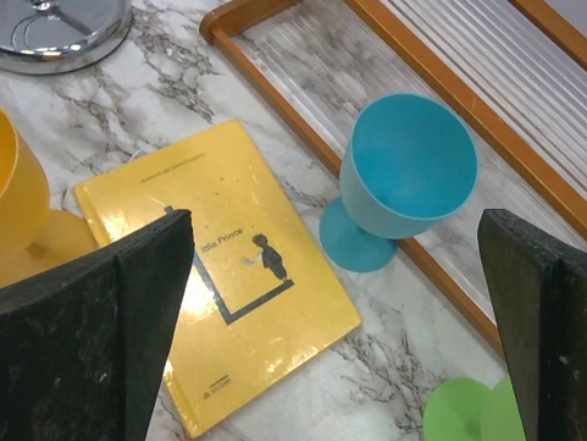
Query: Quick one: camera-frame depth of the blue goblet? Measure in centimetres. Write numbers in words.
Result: thirty-five centimetres
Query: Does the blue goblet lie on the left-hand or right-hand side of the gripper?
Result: right
